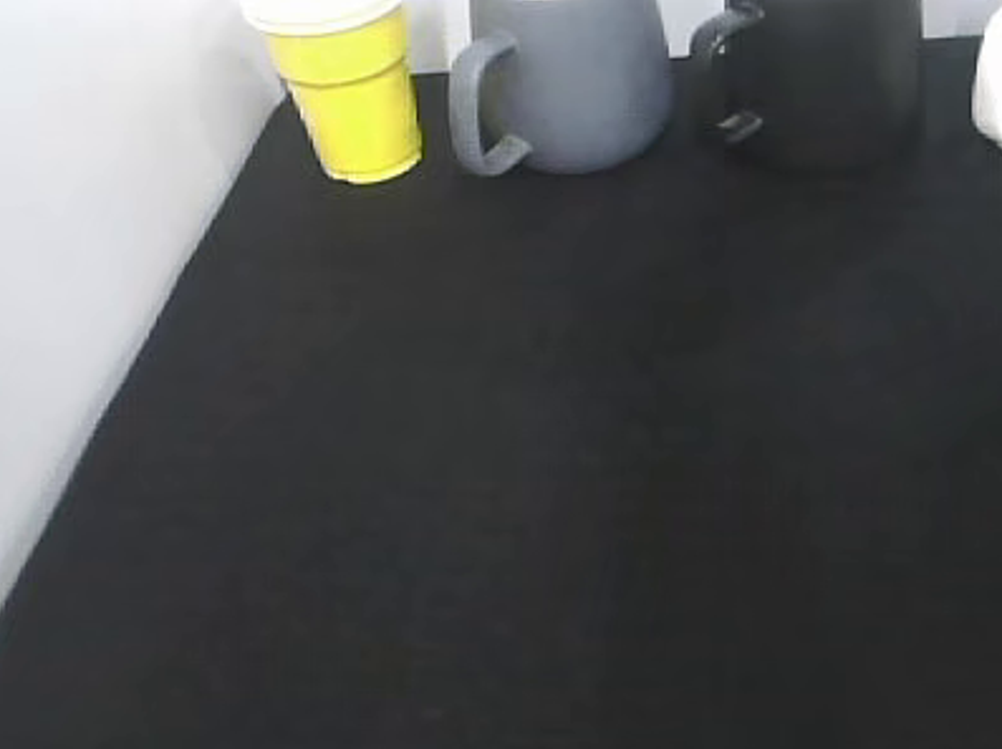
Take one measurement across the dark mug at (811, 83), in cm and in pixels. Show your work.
True size ≈ 9.6 cm
Endpoints: (695, 83), (919, 83)
Size in pixels = 919 - 695 = 224 px
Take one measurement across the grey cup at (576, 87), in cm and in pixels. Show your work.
True size ≈ 10.2 cm
Endpoints: (450, 87), (672, 87)
Size in pixels = 672 - 450 = 222 px
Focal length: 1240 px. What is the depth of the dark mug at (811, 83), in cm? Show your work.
Depth = focal length * true size / size in pixels = 1240 * 9.6 / 224 = 53.1 cm
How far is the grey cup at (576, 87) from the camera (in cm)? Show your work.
Depth = focal length * true size / size in pixels = 1240 * 10.2 / 222 = 57.0 cm
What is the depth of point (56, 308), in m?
0.46
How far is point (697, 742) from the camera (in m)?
0.34
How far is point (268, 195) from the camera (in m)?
0.57
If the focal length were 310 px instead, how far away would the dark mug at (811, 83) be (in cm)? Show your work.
Depth = focal length * true size / size in pixels = 310 * 9.6 / 224 = 13.3 cm
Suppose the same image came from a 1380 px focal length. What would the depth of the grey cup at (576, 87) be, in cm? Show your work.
Depth = focal length * true size / size in pixels = 1380 * 10.2 / 222 = 63.4 cm
